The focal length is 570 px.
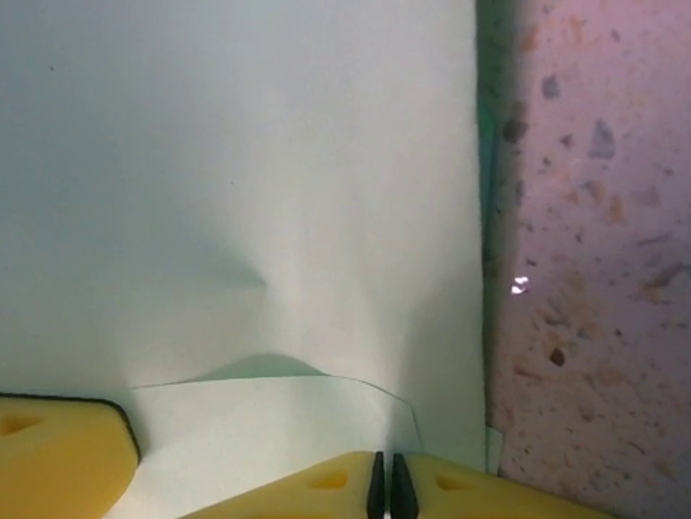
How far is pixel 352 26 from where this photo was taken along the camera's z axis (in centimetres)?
6.7

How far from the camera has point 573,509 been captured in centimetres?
6.6

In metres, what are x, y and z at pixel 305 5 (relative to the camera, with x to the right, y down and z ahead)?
(-0.005, -0.031, 0.069)

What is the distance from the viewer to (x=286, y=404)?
0.10m

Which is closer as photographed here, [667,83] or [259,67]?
[667,83]

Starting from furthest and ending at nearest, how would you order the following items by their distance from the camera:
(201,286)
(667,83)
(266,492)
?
1. (201,286)
2. (266,492)
3. (667,83)

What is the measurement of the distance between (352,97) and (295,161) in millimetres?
13

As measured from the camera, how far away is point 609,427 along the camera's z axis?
64 mm

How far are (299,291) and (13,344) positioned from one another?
55mm

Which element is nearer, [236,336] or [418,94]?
[418,94]

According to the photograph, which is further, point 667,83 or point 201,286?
point 201,286

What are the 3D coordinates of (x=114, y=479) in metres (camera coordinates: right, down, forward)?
(-0.038, 0.036, 0.095)

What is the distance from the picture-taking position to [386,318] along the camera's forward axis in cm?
7.9

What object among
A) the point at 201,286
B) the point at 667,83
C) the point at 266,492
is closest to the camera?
the point at 667,83

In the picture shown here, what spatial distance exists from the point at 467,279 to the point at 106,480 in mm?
68

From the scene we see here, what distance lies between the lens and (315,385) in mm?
91

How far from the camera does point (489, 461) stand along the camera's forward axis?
0.08 meters

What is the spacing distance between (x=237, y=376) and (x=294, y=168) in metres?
0.04

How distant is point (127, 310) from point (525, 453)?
0.230ft

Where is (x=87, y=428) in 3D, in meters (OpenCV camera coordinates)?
(-0.039, 0.026, 0.089)

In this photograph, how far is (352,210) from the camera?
0.249ft

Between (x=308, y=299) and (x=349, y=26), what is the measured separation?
0.04m

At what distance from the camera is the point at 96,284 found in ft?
0.33
